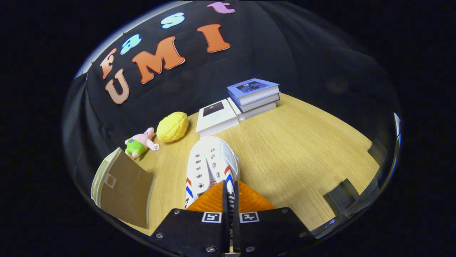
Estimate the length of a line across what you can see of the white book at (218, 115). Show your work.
Physical span ≈ 16.2 cm
Edges: (196, 125), (233, 110)
Span in pixels = √((233 - 196)² + (125 - 110)²) = 40 px
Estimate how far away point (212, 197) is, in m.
0.101
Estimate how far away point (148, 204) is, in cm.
21.5
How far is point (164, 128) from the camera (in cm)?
43.5
